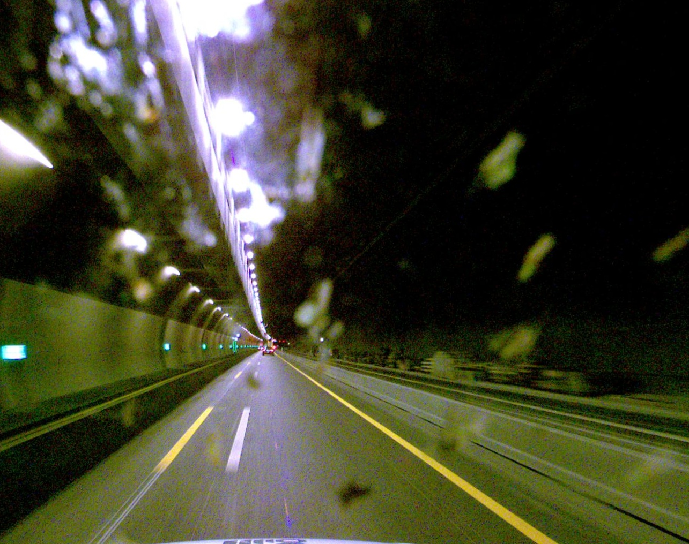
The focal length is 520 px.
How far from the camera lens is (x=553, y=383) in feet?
57.4

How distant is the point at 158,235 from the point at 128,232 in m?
2.61

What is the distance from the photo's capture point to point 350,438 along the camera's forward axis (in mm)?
8446

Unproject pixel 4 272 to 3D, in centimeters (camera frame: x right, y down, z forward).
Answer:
(-759, -6, 1060)

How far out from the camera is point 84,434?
805 centimetres

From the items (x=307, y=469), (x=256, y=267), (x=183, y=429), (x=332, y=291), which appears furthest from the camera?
(x=332, y=291)

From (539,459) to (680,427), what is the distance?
18.8 feet

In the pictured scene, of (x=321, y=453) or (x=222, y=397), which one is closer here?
(x=321, y=453)

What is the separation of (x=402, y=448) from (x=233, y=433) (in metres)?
2.81

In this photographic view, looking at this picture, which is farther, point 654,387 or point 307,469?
point 654,387

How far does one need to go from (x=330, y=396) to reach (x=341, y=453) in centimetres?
846

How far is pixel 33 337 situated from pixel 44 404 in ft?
6.61

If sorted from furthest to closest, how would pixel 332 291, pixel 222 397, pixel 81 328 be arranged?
pixel 332 291, pixel 81 328, pixel 222 397

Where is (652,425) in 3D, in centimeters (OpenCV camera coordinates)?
(570, 292, 1069)

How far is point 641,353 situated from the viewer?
1639cm

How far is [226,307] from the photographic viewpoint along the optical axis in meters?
47.4

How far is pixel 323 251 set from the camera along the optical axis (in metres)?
36.2

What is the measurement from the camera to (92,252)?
1462cm

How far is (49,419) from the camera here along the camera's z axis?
9.46 m

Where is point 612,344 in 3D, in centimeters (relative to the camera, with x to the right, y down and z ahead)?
(809, 230, 1763)

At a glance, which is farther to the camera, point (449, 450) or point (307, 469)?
point (449, 450)

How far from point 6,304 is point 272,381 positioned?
40.8 ft

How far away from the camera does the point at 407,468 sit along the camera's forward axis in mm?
6493
